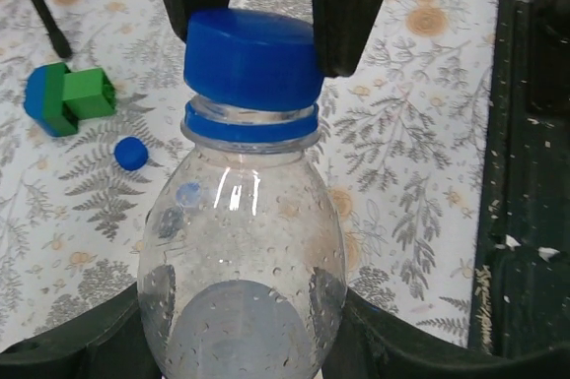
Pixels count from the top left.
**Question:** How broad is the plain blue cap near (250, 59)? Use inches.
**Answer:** Approximately 1 inch.

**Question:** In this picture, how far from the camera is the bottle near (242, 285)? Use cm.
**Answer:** Approximately 9 centimeters.

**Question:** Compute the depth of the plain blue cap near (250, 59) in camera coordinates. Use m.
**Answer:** Approximately 0.07 meters.

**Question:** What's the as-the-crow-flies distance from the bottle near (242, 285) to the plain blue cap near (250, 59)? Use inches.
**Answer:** Approximately 2 inches.

